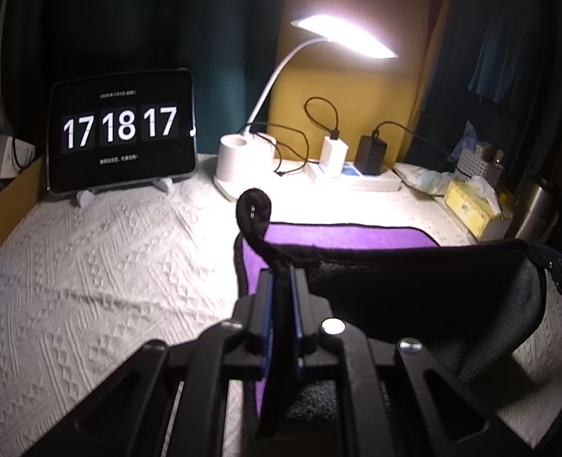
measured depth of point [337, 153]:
39.5 cm
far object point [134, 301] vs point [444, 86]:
point [444, 86]
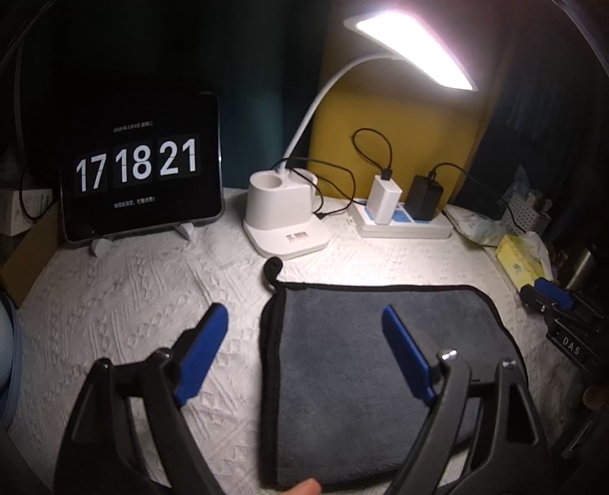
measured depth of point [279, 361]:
16.8 cm
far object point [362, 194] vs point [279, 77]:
point [362, 194]
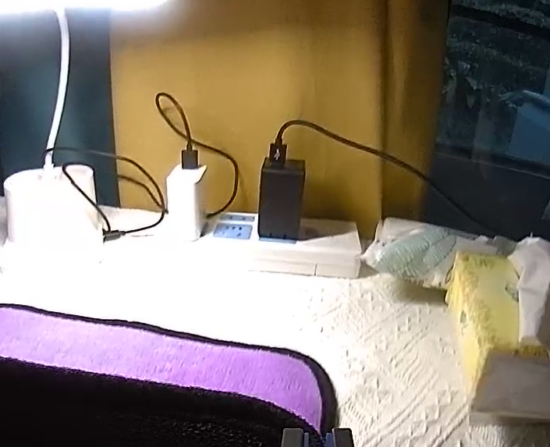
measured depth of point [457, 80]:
257.2 cm
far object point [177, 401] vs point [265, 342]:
point [265, 342]
